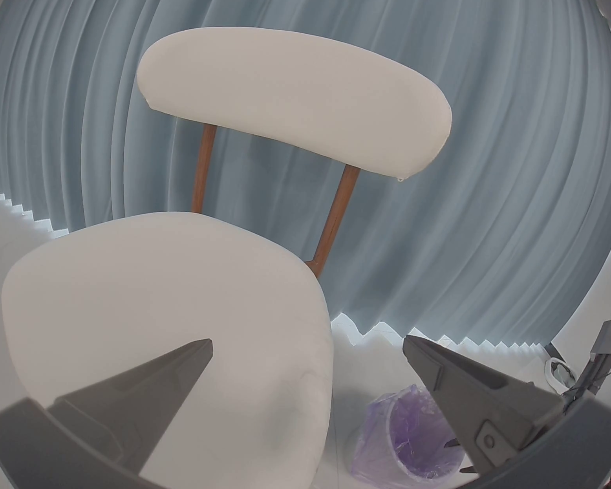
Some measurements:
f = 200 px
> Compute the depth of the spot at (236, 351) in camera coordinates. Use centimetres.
17.9 cm
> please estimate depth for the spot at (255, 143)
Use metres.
0.453 m
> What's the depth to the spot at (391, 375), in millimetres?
675 mm
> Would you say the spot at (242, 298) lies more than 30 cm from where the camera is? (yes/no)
No
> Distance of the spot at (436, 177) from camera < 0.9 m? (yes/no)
Yes
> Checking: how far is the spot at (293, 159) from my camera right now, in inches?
21.3 in
